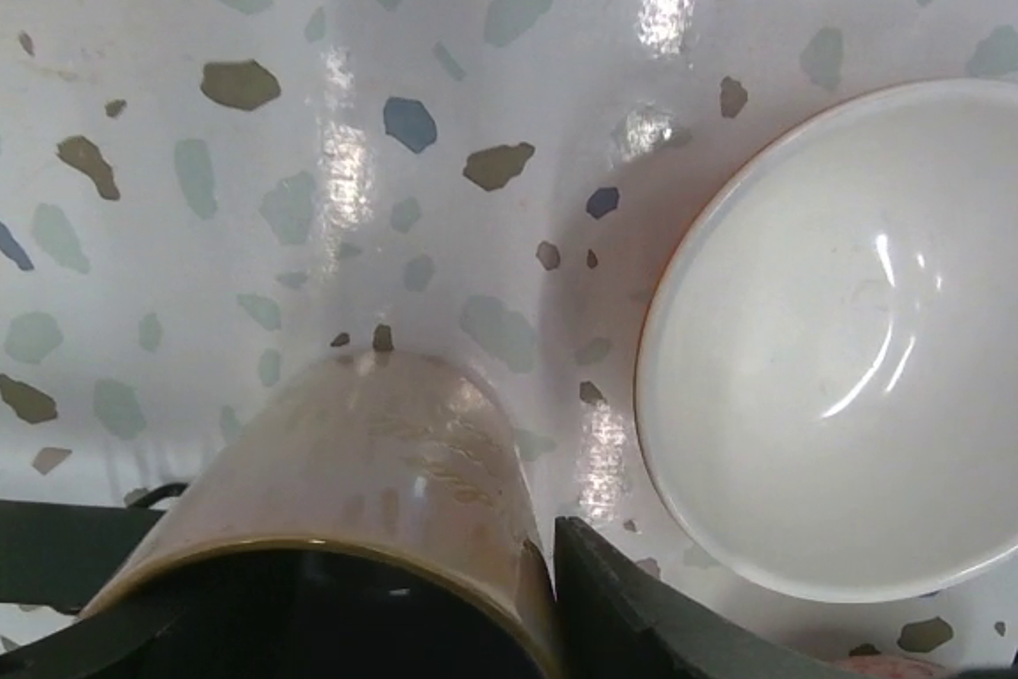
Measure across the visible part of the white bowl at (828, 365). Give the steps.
Real size ≈ 11.2 cm
Edges: (827, 112), (827, 600)
Size in the image = 600 - 112 = 488 px
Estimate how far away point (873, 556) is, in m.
0.173
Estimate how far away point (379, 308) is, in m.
0.200
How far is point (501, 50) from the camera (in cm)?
17.9
